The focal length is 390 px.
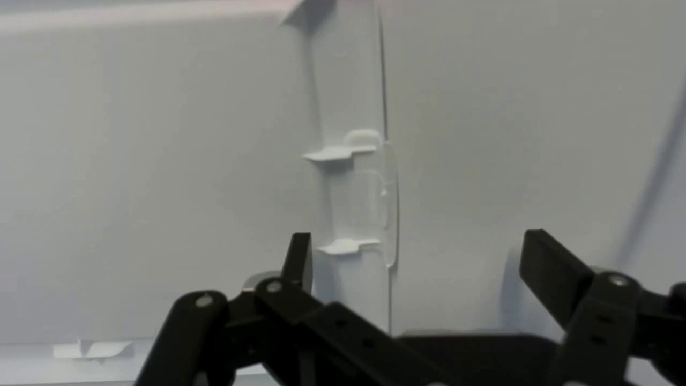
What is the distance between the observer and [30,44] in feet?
0.46

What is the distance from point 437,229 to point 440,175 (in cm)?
2.8

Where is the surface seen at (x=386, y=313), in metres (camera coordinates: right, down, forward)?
(0.021, 0.060, 0.200)

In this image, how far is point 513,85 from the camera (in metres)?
0.14

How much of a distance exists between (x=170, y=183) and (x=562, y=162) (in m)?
0.16

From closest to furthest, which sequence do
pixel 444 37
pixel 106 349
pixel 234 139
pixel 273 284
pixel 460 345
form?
pixel 460 345 < pixel 273 284 < pixel 444 37 < pixel 234 139 < pixel 106 349

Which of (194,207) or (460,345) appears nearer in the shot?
(460,345)

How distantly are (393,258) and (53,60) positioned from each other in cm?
15.5

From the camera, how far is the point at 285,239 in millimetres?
179

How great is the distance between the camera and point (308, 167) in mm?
160

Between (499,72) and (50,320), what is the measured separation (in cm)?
25.3

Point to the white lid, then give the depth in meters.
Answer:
(182, 183), 0.166 meters

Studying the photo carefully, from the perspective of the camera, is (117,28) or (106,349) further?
(106,349)

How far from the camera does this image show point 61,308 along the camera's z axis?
20.9 centimetres

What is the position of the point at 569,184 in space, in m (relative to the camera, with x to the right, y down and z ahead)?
(0.092, -0.005, 0.162)

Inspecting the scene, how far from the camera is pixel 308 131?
0.498ft

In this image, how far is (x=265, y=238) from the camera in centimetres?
17.9

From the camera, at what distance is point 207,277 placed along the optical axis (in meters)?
0.19
